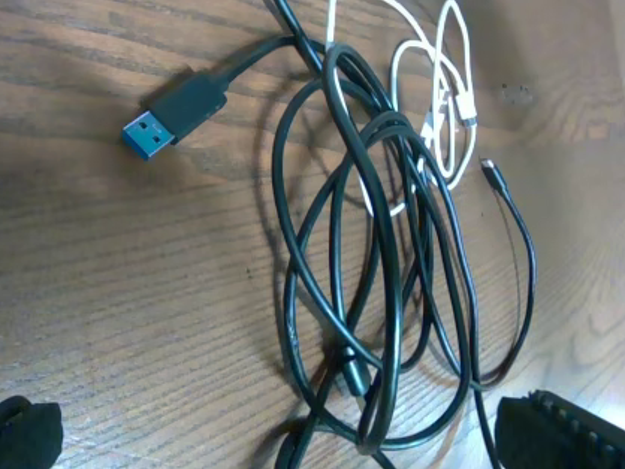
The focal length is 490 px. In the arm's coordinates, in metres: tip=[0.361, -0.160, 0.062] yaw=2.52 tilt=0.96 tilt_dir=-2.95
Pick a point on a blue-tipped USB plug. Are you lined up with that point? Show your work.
Blue-tipped USB plug: at (180, 111)
Spot straight below the gripper: (109, 391)
Offset right in the image ≈ 0.015 m
Offset up in the image ≈ 0.093 m
Image right, in the arm's axes = (cos(yaw), sin(yaw)) = (cos(2.52), sin(2.52)) = (-0.813, 0.582)
Image up, in the arm's axes = (-sin(yaw), cos(yaw)) = (-0.582, -0.813)
Move = offset right × image right + offset up × image up = 0.015 × (-0.813, 0.582) + 0.093 × (-0.582, -0.813) = (-0.066, -0.067) m
Goal = tip + move = (0.361, -0.160) + (-0.066, -0.067) = (0.295, -0.227) m
Distance to move = √((-0.066)² + (-0.067)²) = 0.094 m
Lined up (within 0.02 m)? 0.094 ≥ 0.02, so no
